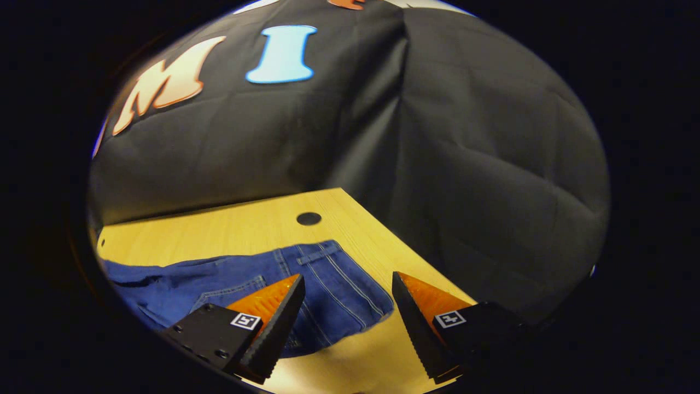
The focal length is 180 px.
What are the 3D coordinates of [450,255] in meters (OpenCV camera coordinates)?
(0.380, 0.236, 0.559)

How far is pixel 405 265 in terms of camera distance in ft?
0.841

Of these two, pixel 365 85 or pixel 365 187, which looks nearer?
pixel 365 85

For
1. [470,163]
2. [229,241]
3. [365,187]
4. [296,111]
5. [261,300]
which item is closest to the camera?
[261,300]

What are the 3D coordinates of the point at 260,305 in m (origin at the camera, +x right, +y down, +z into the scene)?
(-0.059, 0.076, 0.082)

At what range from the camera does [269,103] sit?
303 millimetres

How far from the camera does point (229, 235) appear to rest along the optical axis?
289 mm

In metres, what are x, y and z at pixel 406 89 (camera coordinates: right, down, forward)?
(0.203, -0.460, 0.487)

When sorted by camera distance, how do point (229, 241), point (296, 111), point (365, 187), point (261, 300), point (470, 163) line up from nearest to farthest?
point (261, 300), point (229, 241), point (296, 111), point (470, 163), point (365, 187)

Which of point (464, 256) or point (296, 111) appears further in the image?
point (464, 256)

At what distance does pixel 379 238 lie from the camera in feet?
1.068

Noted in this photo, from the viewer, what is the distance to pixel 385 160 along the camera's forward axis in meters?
0.613

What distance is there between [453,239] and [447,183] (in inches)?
9.16

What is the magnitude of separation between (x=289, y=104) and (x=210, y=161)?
23.7 centimetres

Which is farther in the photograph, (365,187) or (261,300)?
(365,187)

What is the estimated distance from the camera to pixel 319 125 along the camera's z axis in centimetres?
41.0

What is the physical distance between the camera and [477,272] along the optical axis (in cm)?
45.4

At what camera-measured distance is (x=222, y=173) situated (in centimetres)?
32.5

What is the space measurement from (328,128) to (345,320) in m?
0.472

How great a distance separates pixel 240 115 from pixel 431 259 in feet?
2.710

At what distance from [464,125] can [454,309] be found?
57.7cm

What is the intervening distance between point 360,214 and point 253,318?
0.361 m

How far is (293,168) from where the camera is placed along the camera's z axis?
0.438 m
